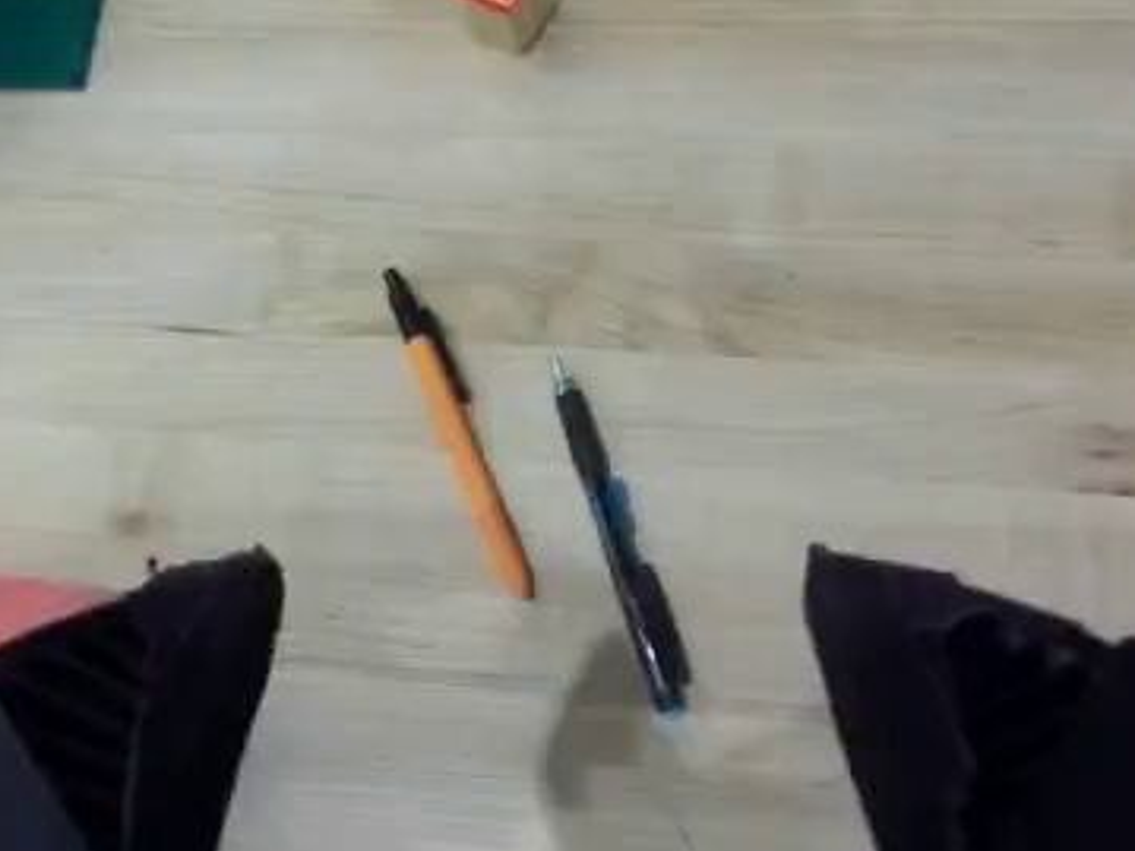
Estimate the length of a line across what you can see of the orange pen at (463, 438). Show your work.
Real size ≈ 14.5 cm
Endpoints: (399, 272), (525, 600)
Size in pixels = √((525 - 399)² + (600 - 272)²) = 351 px
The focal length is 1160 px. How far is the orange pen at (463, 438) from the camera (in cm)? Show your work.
Distance = focal length · real size / size in pixels = 1160 · 14.5 / 351 = 47.9 cm
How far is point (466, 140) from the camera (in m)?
0.487
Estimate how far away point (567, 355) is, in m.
0.460
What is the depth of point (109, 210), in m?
0.508
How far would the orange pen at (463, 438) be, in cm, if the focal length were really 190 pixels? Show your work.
Distance = focal length · real size / size in pixels = 190 · 14.5 / 351 = 7.8 cm
